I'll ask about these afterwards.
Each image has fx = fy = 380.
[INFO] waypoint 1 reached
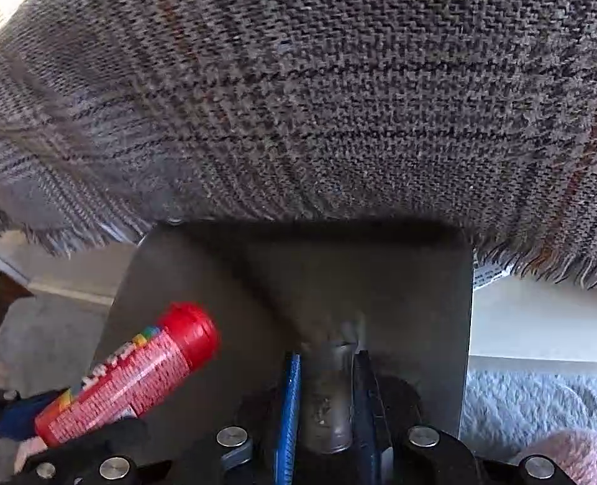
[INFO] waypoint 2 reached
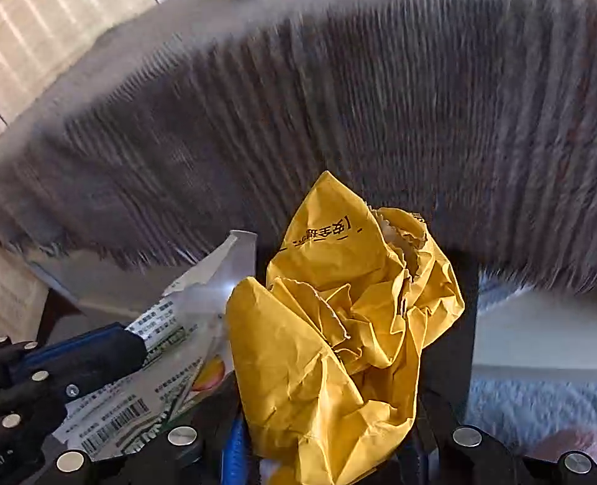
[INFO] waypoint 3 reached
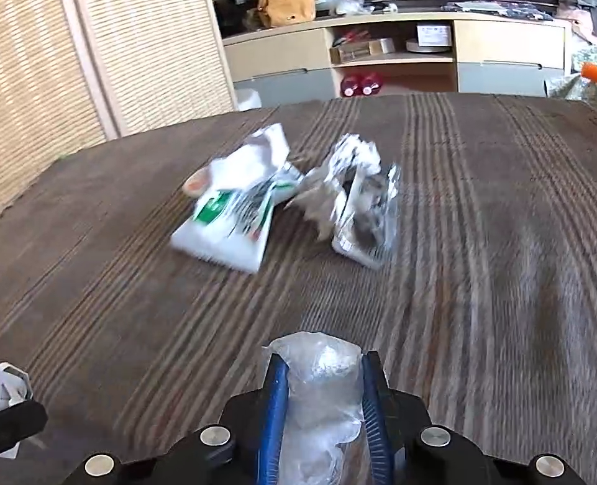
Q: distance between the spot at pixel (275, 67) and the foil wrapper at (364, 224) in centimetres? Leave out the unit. 147.4
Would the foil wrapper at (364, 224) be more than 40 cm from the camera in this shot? no
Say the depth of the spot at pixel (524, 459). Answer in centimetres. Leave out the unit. 11.7
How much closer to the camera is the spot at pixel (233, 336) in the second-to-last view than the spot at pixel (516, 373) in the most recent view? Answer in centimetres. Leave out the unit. 6.1
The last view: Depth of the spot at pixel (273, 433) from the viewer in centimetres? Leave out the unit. 8.1
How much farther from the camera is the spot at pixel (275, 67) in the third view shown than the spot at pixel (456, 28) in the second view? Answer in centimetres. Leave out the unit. 141.1
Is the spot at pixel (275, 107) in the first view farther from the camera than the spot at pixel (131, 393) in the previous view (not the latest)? no
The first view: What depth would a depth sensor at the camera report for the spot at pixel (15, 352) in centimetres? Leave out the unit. 53.6
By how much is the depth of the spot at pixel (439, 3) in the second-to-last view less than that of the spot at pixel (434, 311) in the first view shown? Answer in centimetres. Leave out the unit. 4.9
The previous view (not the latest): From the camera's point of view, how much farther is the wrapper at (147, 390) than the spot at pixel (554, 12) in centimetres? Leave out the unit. 6.1
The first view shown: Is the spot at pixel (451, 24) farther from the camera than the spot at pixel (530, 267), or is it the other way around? spot at pixel (530, 267)
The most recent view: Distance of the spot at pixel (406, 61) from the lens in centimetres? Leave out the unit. 138.5
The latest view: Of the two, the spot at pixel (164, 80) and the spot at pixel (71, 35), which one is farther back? spot at pixel (164, 80)
